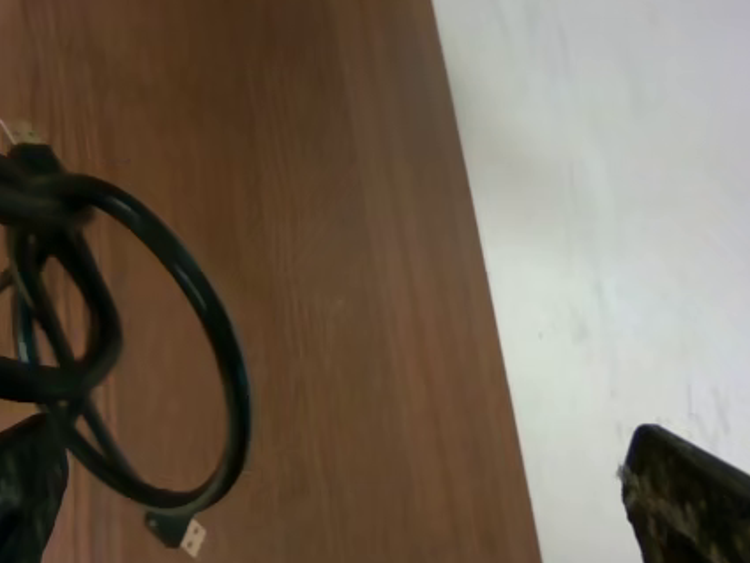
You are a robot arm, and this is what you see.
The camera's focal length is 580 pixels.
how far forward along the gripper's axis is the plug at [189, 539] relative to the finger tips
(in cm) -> 20.3 cm
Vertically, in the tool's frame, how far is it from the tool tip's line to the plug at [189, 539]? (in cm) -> Down by 27.6 cm
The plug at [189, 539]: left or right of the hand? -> Left
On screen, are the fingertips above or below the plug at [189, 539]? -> Above
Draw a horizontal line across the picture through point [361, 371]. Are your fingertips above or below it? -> Below
